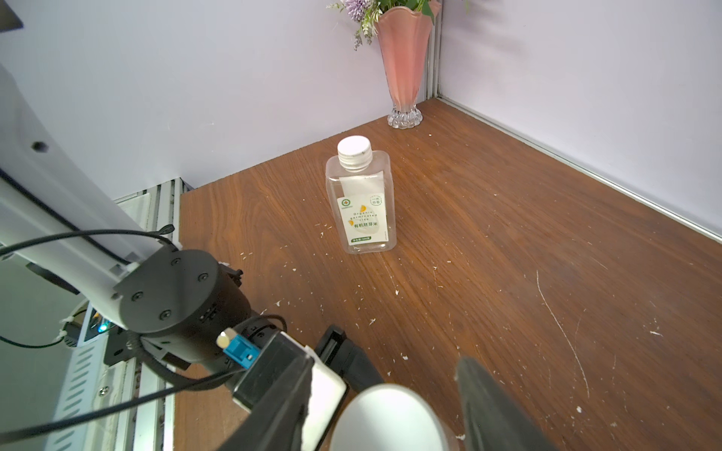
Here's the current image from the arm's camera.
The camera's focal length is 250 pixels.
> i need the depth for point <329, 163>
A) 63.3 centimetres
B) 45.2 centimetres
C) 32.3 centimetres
C) 32.3 centimetres
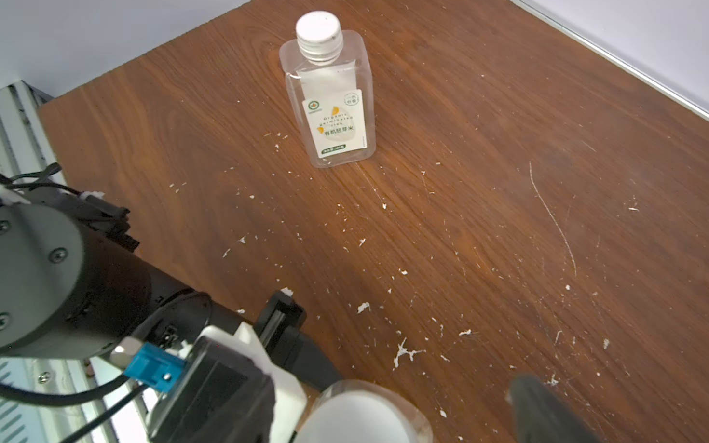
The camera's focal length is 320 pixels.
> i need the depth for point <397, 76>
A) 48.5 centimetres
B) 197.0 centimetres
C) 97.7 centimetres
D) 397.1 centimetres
A) 48.5 centimetres
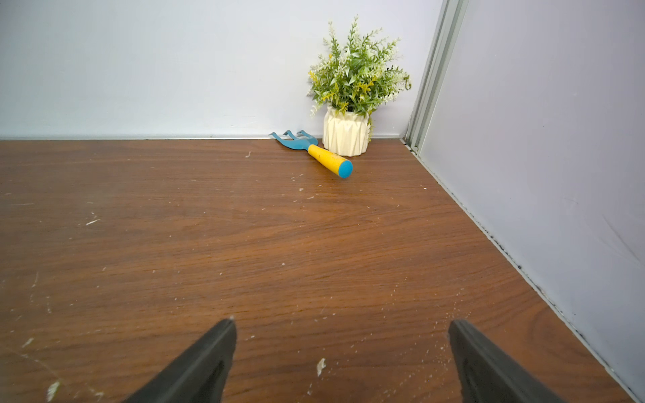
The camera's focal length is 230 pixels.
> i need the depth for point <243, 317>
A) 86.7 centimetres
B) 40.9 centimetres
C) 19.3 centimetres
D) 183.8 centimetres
C) 19.3 centimetres
